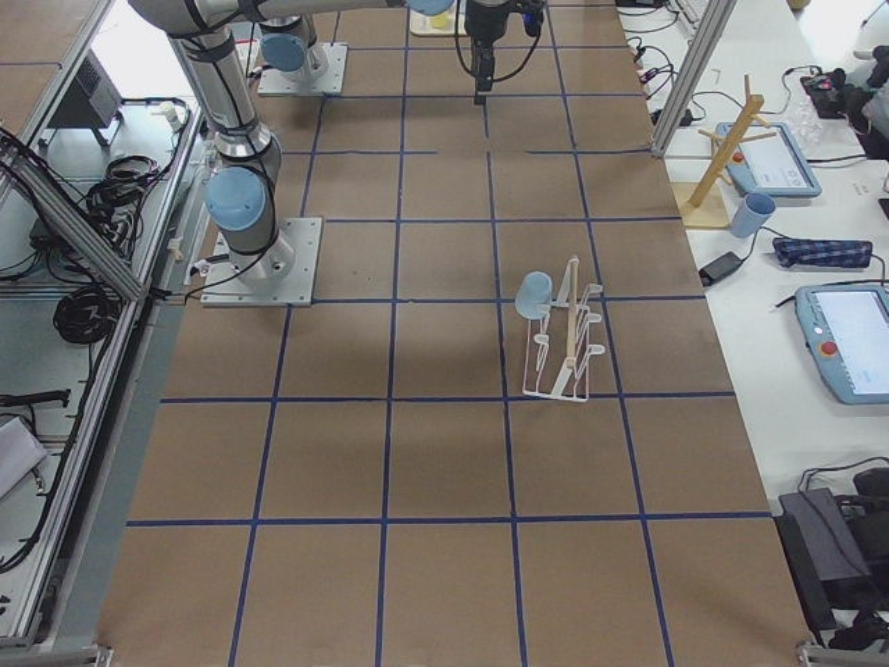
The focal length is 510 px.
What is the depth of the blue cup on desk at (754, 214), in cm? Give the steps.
Edge pixels: (744, 236), (764, 193)
Actual size ≈ 11.8 cm
Size in pixels = √((764 - 744)² + (236 - 193)²) = 47 px
Depth = focal length × actual size / size in pixels = 510 × 11.8 / 47 = 128.0 cm
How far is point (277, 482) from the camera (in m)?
0.98
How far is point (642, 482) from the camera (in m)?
0.97
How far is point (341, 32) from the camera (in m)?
1.70
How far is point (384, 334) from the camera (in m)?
1.14
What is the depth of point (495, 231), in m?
1.28
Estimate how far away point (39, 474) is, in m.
1.63
